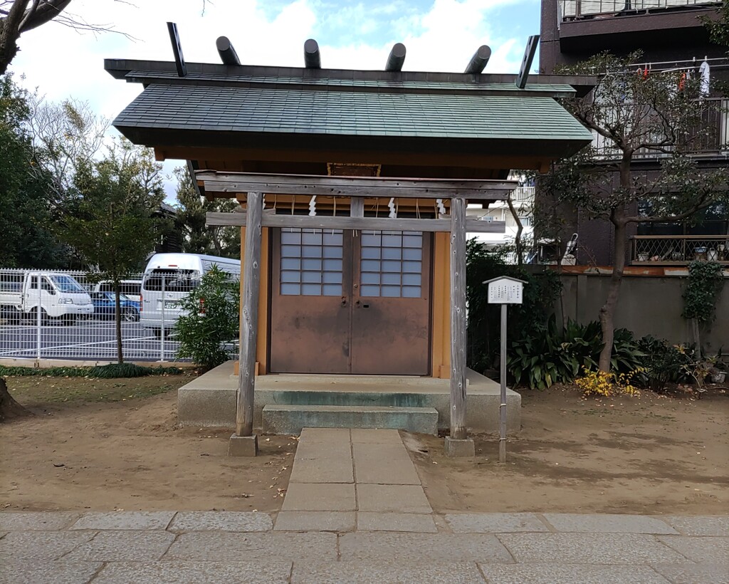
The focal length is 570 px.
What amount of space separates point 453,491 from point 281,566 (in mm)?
1992

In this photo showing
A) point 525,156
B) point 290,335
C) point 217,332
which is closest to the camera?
point 525,156

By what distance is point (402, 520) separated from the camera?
414cm

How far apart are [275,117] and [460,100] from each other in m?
2.32

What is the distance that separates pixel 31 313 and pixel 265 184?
8152 mm

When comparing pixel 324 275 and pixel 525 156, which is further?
pixel 324 275

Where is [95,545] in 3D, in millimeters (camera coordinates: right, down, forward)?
(-1764, 1656, 3709)

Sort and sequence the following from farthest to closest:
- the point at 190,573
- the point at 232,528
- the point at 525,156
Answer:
the point at 525,156 > the point at 232,528 > the point at 190,573

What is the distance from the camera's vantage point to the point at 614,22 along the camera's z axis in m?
12.5

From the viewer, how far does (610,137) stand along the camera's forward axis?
9.34 m

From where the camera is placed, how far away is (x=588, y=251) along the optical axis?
1202 cm

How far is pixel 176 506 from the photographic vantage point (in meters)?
4.52

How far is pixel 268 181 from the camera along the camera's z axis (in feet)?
19.4

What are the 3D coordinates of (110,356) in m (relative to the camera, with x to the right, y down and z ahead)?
(-5.24, 1.33, 11.71)

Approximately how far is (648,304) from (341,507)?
8263 millimetres

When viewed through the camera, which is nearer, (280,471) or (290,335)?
(280,471)

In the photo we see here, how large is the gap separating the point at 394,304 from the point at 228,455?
130 inches

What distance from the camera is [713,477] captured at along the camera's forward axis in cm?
557

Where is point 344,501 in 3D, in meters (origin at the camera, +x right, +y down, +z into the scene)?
(-0.16, 1.65, 4.49)

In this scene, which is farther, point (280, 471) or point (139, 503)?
point (280, 471)

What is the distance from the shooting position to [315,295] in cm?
812

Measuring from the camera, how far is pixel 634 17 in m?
12.4

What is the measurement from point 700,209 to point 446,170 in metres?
5.09
